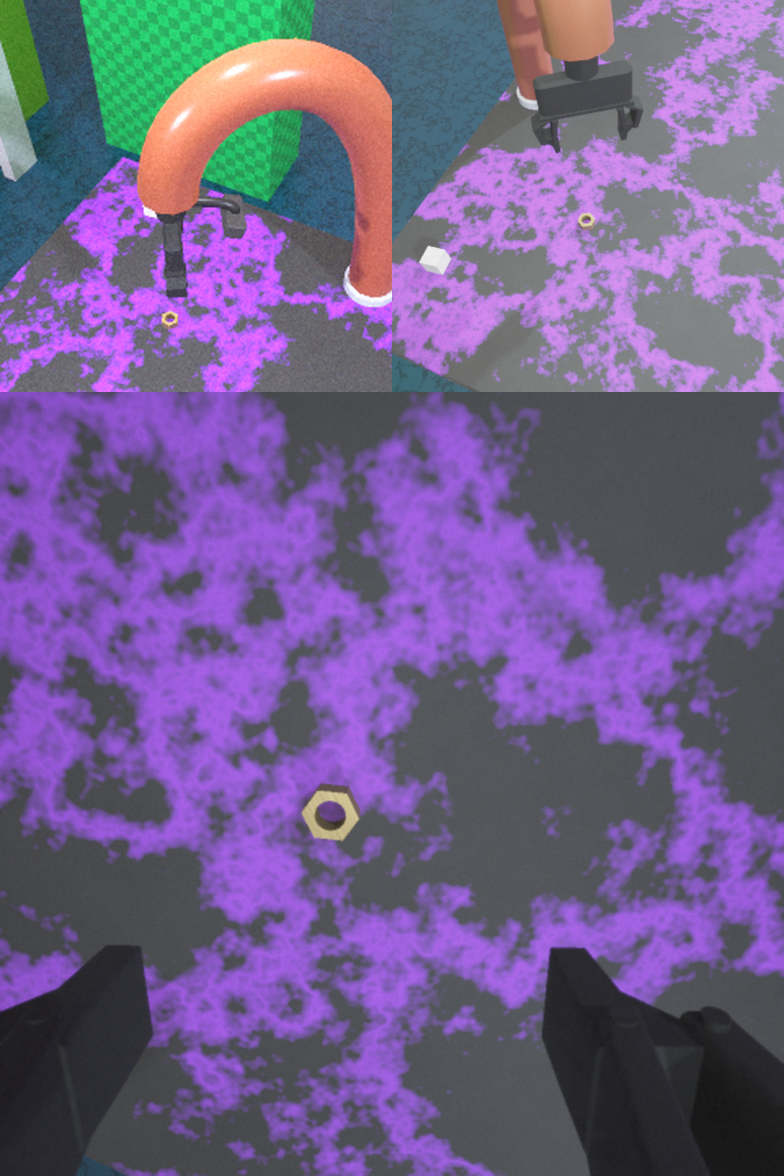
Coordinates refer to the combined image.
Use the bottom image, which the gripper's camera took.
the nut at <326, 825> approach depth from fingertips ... 17.3 centimetres
